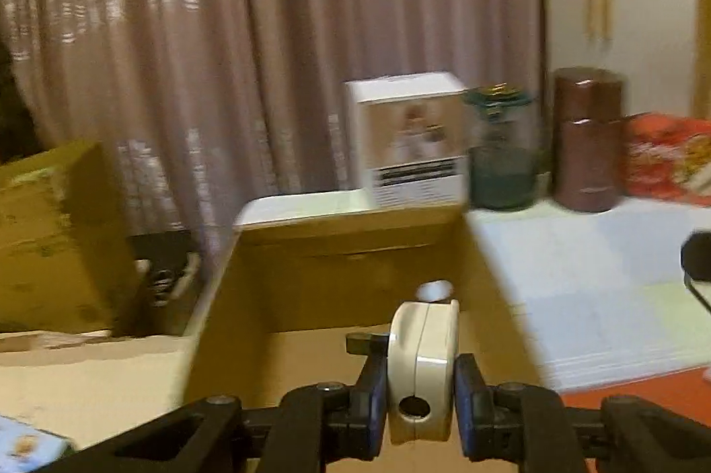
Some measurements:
Query: Planning a pinch grasp on the cream plastic gadget seen at (423, 338): how wide is it in millimetres? Digits only.
Result: 17
Query: how far is it the cardboard box seen at (408, 123) to the cream plastic gadget seen at (423, 338)
Answer in millimetres. Digits only.
Result: 510
Query: What distance separates the cardboard box seen at (408, 123) from the camera in millimetres? Digits only.
Result: 614
